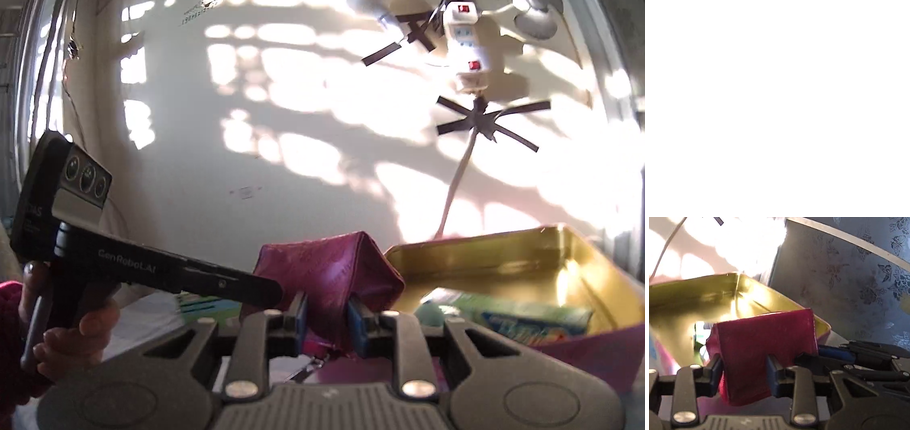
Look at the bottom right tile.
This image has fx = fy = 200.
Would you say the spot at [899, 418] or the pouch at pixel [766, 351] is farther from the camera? pouch at pixel [766, 351]
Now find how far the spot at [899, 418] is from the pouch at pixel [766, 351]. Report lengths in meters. 0.107
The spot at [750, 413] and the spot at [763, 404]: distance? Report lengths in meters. 0.028
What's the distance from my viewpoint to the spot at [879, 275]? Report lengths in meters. 0.555
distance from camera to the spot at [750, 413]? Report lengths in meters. 0.273
